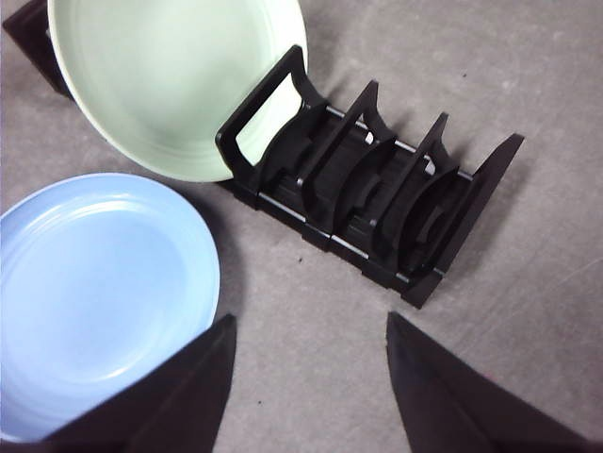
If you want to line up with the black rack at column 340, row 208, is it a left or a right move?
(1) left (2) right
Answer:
2
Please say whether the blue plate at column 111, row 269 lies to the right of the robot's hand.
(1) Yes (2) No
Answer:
2
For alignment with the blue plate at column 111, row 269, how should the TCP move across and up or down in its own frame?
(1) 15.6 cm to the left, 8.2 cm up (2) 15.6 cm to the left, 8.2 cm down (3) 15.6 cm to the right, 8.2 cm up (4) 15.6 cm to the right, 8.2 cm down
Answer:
2
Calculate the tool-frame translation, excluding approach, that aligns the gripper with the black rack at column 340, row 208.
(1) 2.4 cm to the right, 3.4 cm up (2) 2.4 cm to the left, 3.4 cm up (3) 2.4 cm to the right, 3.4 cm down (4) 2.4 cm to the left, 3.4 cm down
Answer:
3
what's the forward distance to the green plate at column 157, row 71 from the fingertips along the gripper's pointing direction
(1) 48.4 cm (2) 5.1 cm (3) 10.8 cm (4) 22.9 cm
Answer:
4
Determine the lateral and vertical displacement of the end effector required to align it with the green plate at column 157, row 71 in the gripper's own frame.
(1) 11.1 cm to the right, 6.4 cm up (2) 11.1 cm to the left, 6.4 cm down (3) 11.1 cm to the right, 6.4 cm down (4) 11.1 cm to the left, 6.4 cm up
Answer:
4
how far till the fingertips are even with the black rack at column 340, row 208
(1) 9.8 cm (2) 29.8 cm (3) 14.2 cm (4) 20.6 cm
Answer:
4
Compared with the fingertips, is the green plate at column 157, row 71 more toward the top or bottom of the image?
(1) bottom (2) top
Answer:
2
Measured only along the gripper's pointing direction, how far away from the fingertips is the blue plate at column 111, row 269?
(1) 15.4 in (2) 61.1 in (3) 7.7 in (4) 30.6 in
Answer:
3
